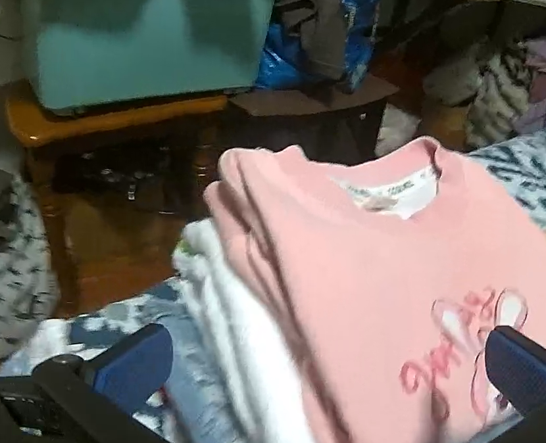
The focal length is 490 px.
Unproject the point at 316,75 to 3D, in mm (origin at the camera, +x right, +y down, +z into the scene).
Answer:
(84, -294, 958)

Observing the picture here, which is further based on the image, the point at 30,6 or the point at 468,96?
the point at 468,96

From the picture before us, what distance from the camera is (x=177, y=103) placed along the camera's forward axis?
32.97 inches

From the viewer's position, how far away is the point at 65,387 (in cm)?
8.2

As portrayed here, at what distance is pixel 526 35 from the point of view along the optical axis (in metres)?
1.590

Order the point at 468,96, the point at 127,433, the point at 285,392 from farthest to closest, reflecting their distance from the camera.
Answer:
1. the point at 468,96
2. the point at 285,392
3. the point at 127,433

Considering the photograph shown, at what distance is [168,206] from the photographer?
988 mm

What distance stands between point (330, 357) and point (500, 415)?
86 millimetres

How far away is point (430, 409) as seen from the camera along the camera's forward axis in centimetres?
15.8

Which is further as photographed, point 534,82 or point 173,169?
point 534,82

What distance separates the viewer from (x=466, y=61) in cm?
153.3

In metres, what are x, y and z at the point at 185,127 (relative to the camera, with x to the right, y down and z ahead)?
(-0.163, -0.171, 0.884)

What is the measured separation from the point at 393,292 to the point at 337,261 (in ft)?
0.092

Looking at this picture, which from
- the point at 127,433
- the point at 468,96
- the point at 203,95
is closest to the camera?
the point at 127,433

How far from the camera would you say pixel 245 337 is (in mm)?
177

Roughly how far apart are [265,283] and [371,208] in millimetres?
89

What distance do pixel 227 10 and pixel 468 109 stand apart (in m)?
1.064

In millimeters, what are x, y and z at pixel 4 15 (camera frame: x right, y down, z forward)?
(-512, -377, 761)

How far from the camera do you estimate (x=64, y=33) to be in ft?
2.134

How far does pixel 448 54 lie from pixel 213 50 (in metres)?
1.139

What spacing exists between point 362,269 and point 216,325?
64mm

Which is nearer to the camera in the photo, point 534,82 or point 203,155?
point 203,155

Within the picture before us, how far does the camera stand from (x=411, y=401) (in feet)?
0.515
